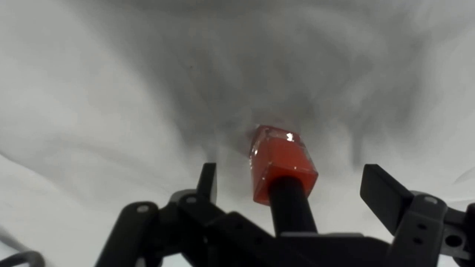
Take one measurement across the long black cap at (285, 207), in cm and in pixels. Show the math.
Physical size ≈ 1.7 cm
Endpoints: (271, 211), (308, 203)
Size in the image = √((308 - 271)² + (211 - 203)²) = 38 px
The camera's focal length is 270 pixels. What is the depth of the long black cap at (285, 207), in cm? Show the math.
Distance from the camera = focal length × physical size / size in the image = 270 × 1.7 / 38 = 12.1 cm
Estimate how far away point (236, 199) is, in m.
0.194
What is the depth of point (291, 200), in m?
0.118
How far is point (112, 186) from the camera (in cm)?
18.8
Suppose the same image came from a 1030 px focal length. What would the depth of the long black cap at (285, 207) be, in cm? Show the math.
Distance from the camera = focal length × physical size / size in the image = 1030 × 1.7 / 38 = 46.1 cm
